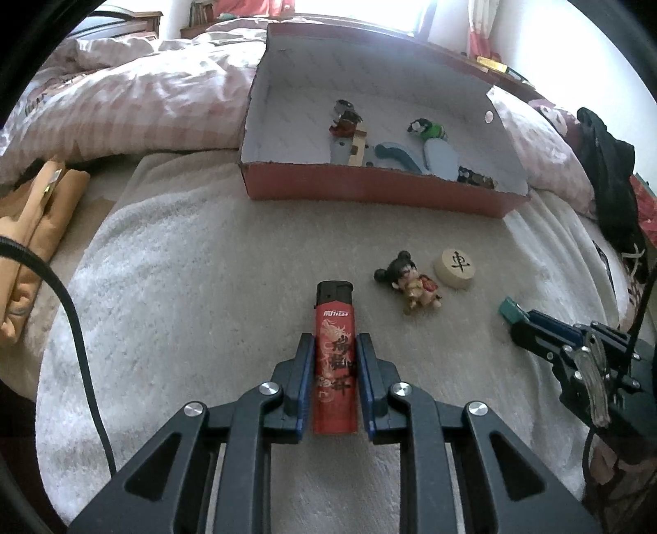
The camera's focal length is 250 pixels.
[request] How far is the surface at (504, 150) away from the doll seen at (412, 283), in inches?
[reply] around 9.3 inches
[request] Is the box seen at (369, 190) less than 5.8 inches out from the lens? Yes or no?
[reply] no
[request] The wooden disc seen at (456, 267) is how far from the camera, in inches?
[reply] around 6.4 inches
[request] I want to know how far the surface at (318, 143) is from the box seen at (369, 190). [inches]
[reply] around 3.1 inches
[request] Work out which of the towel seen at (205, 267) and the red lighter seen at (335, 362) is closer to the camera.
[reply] the red lighter
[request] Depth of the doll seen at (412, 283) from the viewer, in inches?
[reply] around 5.6 inches
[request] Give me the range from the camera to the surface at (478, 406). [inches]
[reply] around 2.5 inches
